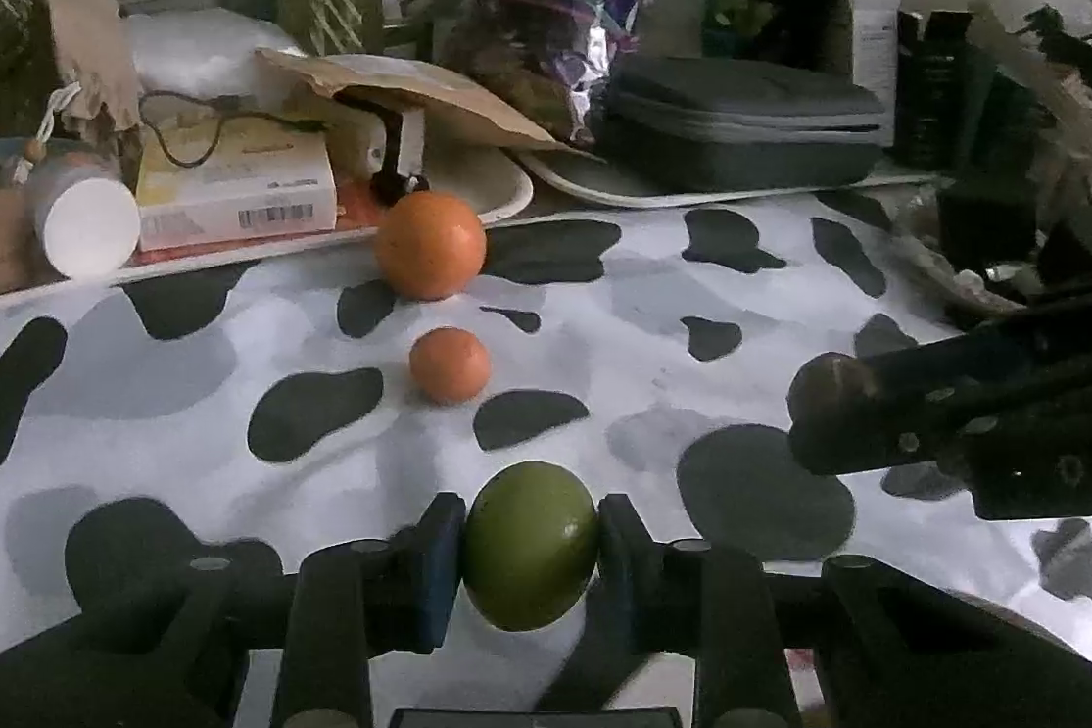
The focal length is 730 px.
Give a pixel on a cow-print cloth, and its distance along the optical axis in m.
(x=638, y=320), 0.344 metres

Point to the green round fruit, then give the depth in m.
(x=530, y=546), 0.135 metres

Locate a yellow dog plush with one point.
yellow dog plush not found

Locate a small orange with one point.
(x=449, y=364)

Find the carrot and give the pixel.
carrot not found

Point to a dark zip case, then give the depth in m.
(x=745, y=134), 0.431 metres

